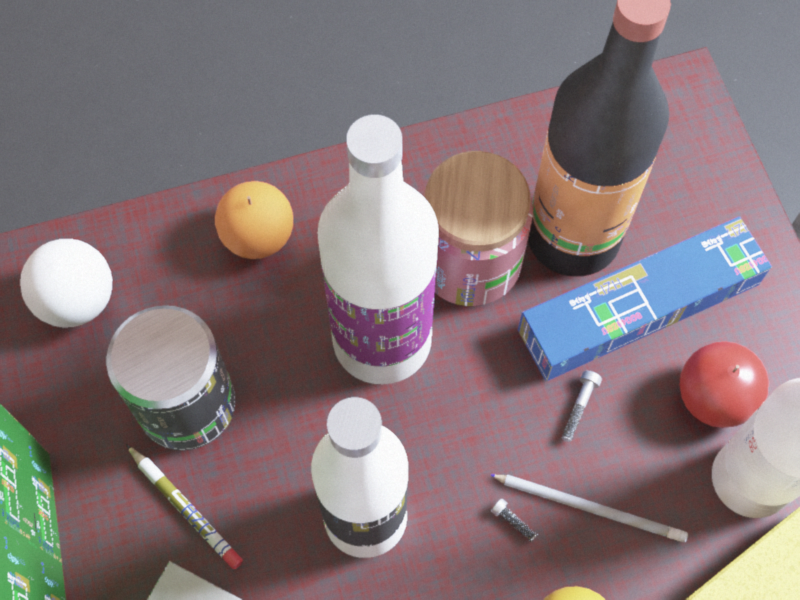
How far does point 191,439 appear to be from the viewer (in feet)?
2.865

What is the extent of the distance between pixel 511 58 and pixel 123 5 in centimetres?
69.3

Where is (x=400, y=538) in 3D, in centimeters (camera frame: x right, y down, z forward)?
(0.0, 17.2, 87.4)

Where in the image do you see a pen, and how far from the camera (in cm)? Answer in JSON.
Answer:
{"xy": [186, 509], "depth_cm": 87.2}

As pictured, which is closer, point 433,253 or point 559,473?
point 433,253

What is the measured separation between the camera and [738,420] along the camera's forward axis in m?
0.870

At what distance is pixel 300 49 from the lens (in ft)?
6.918

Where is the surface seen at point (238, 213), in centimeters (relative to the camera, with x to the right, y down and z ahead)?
(-12.2, -6.5, 91.5)

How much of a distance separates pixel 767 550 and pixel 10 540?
50.0 centimetres

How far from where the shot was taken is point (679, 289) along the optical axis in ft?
2.985

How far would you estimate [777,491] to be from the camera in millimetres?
809

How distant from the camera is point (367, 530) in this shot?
30.87 inches

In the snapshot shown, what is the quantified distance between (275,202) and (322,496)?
269mm

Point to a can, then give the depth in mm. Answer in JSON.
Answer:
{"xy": [172, 377], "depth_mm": 805}

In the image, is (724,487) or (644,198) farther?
(644,198)

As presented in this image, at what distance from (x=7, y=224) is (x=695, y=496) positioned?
141.4 centimetres

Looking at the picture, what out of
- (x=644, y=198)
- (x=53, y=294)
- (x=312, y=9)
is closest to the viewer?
(x=53, y=294)

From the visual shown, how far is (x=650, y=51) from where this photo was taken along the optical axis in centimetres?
71.5

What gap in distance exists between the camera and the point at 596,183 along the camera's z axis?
0.813 m
